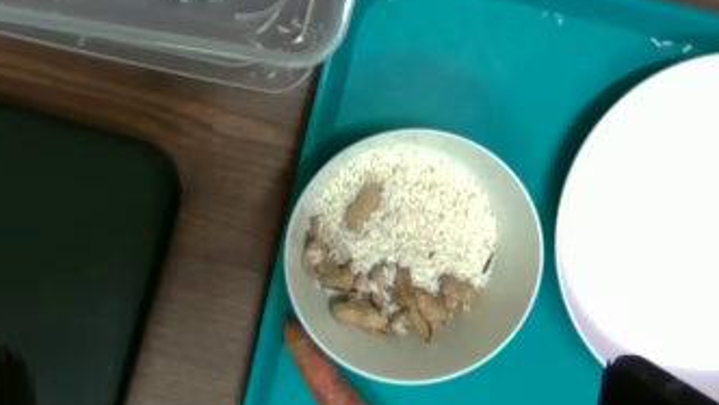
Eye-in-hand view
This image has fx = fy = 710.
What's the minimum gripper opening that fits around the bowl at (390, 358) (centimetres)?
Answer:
12.1 centimetres
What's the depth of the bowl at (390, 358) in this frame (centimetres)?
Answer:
33.9 centimetres
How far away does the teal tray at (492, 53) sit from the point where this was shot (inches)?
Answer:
14.3 inches
